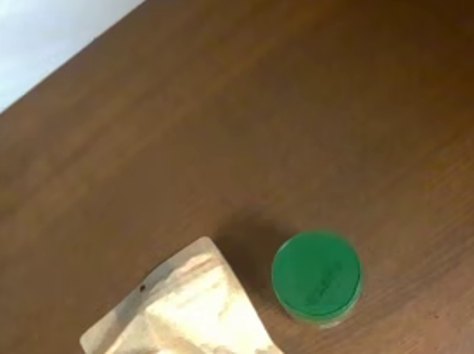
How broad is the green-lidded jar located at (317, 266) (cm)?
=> 6.4 cm
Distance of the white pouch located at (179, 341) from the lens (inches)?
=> 18.5 in
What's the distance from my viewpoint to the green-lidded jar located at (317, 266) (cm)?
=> 41.6 cm
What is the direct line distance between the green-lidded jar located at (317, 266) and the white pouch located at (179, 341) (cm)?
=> 13.5 cm
